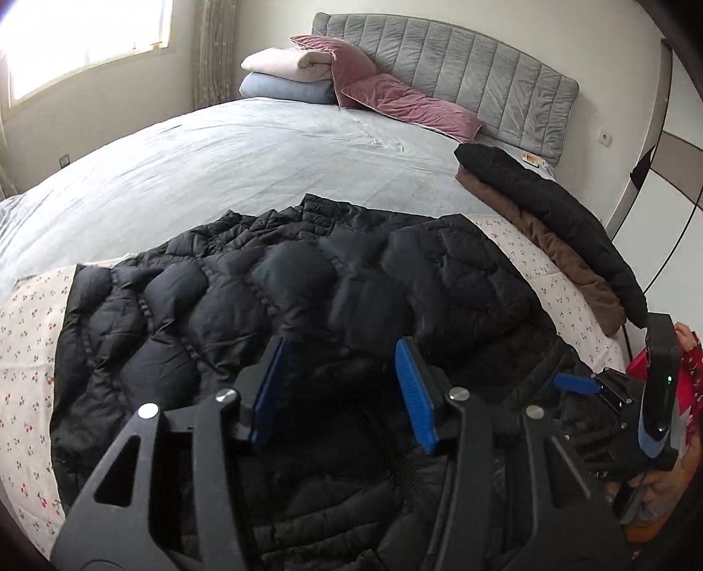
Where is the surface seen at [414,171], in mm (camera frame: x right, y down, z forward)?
(176, -271, 616)

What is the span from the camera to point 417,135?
2.938ft

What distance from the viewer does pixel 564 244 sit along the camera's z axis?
1.370 ft

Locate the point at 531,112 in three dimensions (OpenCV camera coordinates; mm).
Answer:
(998, -892, 945)

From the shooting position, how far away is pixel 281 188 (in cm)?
45.9

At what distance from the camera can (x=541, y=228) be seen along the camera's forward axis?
460 millimetres

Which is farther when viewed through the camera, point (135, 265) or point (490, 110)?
point (490, 110)

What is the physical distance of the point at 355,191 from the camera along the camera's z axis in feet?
1.609

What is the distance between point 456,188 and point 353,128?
0.447 m

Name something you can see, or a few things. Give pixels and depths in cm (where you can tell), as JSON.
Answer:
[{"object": "cherry-print sheet", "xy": [27, 352]}, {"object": "black puffer jacket", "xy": [246, 290]}, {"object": "bed", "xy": [220, 163], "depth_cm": 50.9}]

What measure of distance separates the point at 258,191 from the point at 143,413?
442 mm

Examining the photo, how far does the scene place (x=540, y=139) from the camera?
100.3 cm

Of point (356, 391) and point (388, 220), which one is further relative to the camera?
point (388, 220)

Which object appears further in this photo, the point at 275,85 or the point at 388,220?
the point at 275,85

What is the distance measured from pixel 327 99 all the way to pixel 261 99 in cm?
33.5

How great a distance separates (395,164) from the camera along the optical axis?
2.065ft

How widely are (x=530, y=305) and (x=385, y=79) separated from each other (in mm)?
1342

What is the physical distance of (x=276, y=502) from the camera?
13.6 centimetres
